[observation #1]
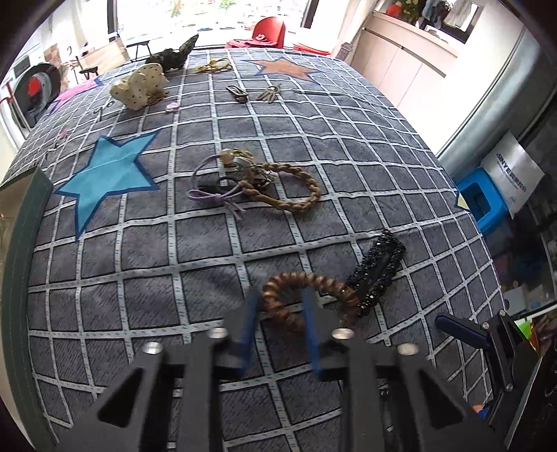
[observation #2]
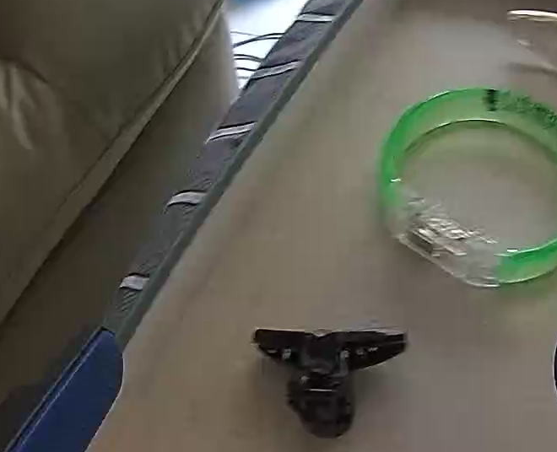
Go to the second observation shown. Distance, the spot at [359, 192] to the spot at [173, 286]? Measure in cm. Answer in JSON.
{"estimate_cm": 7}

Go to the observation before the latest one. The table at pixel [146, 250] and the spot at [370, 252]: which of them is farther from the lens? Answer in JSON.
{"estimate": "spot at [370, 252]"}

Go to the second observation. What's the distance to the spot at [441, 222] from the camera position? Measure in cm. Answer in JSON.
{"estimate_cm": 15}

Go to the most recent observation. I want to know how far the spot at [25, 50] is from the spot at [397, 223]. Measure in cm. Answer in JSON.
{"estimate_cm": 38}

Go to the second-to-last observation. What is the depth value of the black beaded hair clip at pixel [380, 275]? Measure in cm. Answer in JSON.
{"estimate_cm": 14}

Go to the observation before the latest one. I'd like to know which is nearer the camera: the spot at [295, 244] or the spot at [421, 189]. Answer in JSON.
{"estimate": "spot at [295, 244]"}

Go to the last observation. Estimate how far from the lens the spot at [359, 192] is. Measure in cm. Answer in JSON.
{"estimate_cm": 18}

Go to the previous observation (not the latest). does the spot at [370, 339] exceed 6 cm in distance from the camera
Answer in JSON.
{"estimate": true}

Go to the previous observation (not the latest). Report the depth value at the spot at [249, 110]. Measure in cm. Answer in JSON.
{"estimate_cm": 21}

